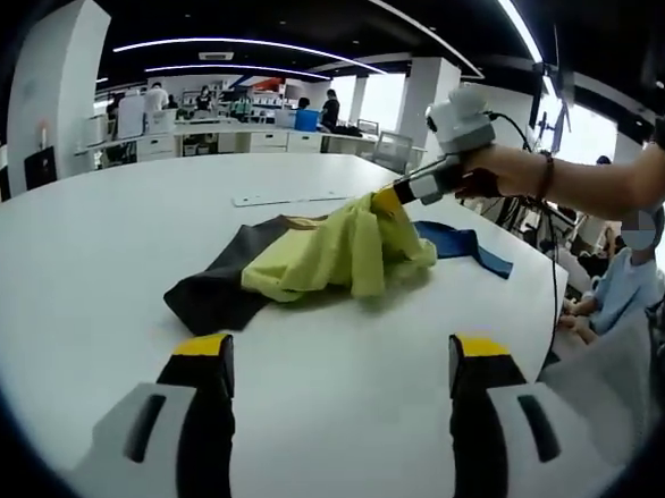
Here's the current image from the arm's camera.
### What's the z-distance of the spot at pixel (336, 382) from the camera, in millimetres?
Somewhere near 202 mm.

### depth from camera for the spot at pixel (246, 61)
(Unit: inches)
Maybe 183.4 in.

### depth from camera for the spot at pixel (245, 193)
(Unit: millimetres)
It's roughly 560 mm from the lens.

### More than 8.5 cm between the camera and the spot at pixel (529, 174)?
Yes.

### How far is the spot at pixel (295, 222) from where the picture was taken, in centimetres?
44.6 cm from the camera.

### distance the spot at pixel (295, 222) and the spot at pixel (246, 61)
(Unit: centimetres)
About 686.4 cm, straight-line.

